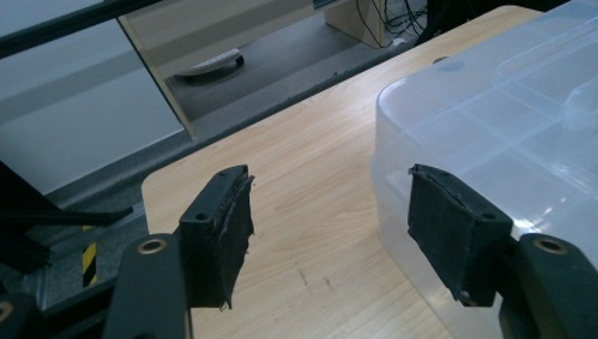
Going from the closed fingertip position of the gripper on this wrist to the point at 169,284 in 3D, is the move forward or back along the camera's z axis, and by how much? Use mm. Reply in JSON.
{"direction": "back", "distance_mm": 58}

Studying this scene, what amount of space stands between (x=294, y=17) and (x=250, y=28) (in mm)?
225

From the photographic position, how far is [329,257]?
0.34 metres

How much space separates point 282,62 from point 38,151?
128.7 centimetres

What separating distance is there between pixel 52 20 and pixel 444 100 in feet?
3.34

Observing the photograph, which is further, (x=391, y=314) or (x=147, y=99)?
(x=147, y=99)

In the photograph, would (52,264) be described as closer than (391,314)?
No

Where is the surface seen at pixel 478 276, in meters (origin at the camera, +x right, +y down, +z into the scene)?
(0.043, 0.026, 0.073)

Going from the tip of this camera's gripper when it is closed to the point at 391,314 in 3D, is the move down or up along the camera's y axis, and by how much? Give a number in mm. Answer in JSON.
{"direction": "down", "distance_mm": 130}

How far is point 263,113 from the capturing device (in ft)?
5.14

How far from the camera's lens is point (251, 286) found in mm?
332

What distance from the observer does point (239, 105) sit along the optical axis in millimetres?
1659

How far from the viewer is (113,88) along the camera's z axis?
1228 millimetres

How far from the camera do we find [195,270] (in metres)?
0.07

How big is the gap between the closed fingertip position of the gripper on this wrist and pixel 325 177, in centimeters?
30.3

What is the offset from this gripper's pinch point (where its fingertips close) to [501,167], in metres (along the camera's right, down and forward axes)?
(0.101, -0.008, 0.054)

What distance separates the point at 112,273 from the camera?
3.574 feet

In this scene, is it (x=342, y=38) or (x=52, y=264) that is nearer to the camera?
(x=52, y=264)

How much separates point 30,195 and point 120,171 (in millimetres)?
366

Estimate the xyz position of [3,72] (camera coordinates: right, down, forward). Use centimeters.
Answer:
(-100.7, -32.7, 103.7)

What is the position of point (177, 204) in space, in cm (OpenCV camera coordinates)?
(-17.4, 5.0, 43.3)

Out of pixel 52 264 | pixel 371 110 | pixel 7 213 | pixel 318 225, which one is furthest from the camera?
pixel 52 264

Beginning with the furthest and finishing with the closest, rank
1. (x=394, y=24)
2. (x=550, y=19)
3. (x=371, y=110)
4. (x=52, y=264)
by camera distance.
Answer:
(x=394, y=24) → (x=52, y=264) → (x=371, y=110) → (x=550, y=19)

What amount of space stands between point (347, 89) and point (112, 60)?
3.473ft

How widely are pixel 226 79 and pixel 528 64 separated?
182.3 centimetres

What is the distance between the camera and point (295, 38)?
2.06m

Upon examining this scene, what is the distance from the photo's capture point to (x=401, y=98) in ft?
0.70
